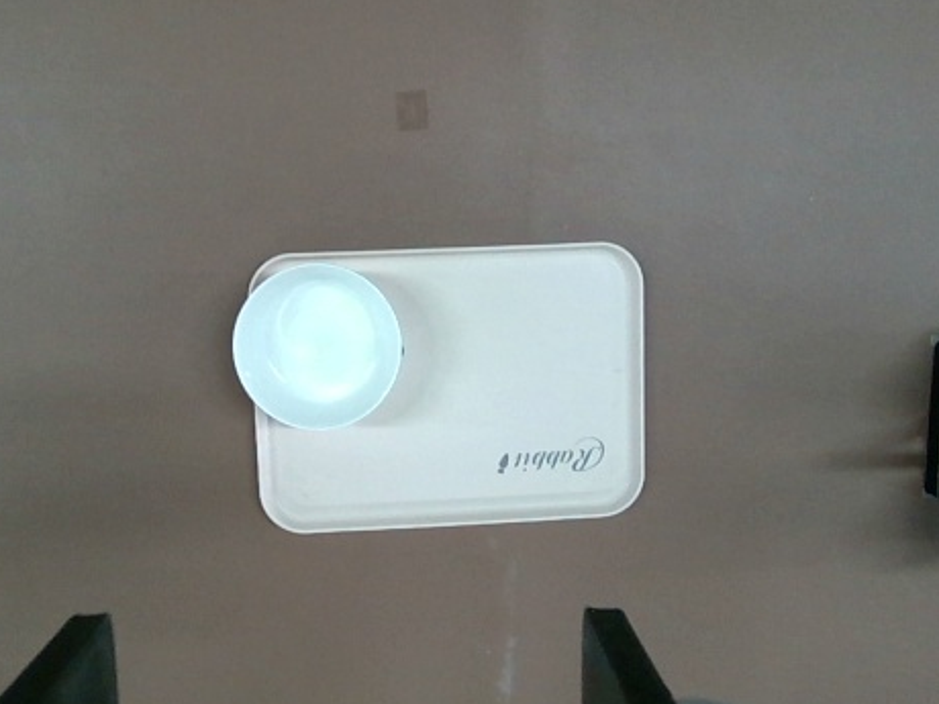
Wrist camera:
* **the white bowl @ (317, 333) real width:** 12.1 cm
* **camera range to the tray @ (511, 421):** 63.2 cm
